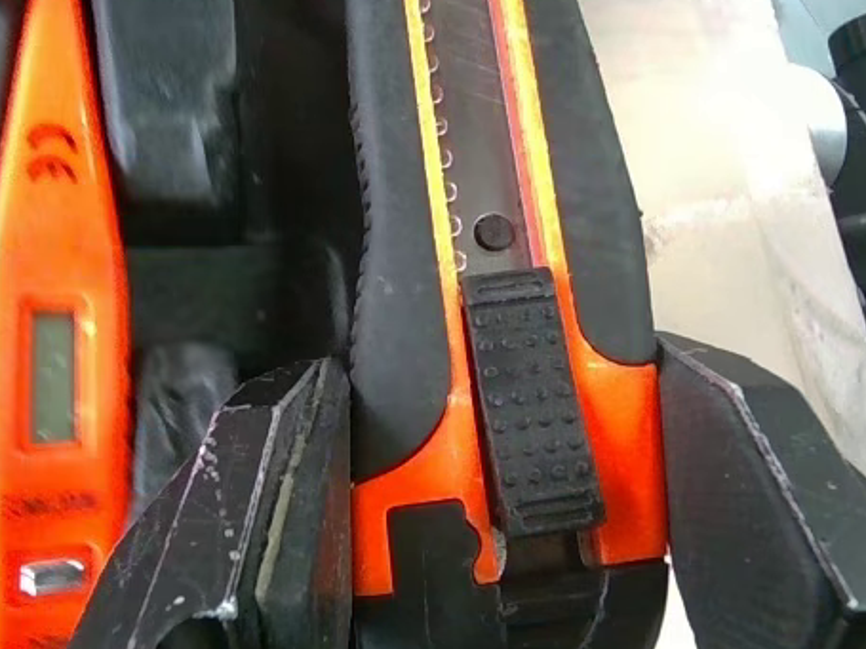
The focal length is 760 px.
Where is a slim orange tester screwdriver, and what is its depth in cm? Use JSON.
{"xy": [50, 309], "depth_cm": 9.0}
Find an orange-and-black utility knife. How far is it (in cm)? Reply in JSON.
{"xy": [512, 497], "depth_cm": 8.9}
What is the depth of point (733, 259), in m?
0.15
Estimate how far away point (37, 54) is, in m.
0.10
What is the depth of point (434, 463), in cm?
9.2
